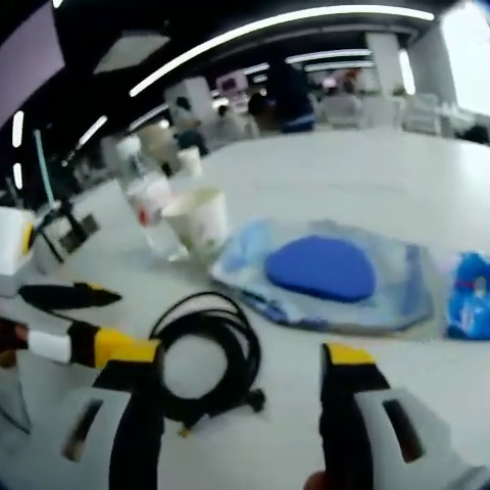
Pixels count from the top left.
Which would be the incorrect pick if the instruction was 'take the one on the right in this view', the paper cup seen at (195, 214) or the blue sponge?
the paper cup
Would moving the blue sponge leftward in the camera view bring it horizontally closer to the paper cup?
yes
